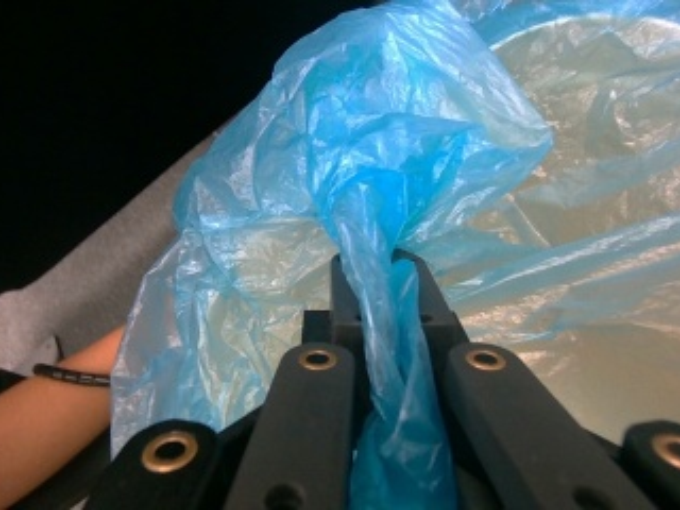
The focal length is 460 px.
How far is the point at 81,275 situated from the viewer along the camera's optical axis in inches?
62.11

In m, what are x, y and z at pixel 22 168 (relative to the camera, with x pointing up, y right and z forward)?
(0.236, -0.870, 1.241)

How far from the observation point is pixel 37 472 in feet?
1.320

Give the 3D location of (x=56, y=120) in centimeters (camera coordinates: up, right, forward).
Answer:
(35.7, -74.9, 119.9)

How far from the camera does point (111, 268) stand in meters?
1.543

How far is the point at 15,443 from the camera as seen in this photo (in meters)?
0.392

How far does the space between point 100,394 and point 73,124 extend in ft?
3.565

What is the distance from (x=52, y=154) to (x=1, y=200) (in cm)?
19.9

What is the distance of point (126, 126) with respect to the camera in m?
1.346

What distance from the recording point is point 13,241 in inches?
54.96

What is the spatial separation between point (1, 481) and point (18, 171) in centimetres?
111.8

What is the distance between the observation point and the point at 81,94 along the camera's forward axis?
1.189 metres

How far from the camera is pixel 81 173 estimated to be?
1372 millimetres

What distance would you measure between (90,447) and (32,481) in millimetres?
50

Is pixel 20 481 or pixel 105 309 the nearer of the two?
pixel 20 481

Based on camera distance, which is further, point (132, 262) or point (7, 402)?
point (132, 262)

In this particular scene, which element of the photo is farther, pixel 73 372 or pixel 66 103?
pixel 66 103
